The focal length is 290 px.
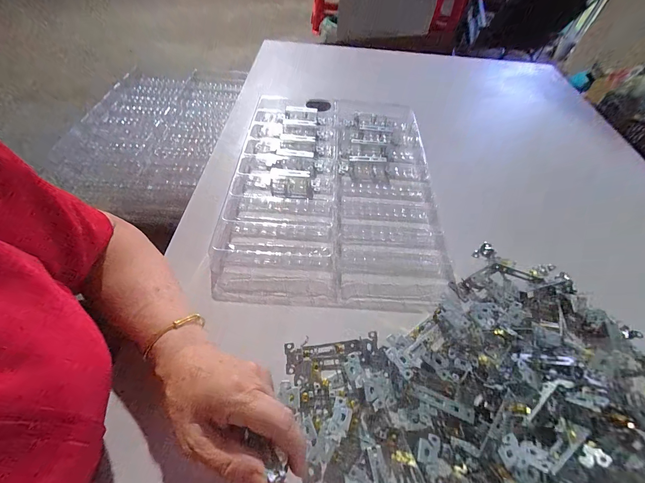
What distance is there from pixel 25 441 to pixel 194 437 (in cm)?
9.7

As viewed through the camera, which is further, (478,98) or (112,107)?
(478,98)

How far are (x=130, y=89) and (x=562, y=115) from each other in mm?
1261

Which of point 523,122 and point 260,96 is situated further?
point 523,122

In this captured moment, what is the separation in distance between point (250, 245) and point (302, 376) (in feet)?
0.68

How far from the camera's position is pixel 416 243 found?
0.45 meters

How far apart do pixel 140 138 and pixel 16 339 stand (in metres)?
0.62

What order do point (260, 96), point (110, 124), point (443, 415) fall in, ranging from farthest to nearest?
1. point (110, 124)
2. point (260, 96)
3. point (443, 415)

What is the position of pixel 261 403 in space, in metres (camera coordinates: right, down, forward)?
(-0.047, 0.124, 0.221)

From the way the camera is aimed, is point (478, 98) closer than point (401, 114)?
No

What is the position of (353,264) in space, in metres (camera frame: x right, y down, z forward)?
(0.046, 0.034, 0.425)

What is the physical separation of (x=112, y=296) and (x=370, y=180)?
1.376ft

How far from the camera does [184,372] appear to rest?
0.25 meters

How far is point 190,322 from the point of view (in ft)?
0.99

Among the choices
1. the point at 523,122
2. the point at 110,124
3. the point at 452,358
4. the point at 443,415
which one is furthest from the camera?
the point at 523,122

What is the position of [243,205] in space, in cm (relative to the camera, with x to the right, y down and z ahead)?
(-13.2, -6.1, 48.2)

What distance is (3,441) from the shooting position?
0.16 m

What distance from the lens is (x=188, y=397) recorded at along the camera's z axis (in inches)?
9.07

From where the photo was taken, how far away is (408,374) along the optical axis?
0.953 ft

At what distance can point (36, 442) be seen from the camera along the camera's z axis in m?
0.18

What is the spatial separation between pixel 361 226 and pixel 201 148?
45.0cm

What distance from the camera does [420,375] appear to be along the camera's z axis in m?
0.32

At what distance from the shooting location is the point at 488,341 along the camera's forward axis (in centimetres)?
33.4
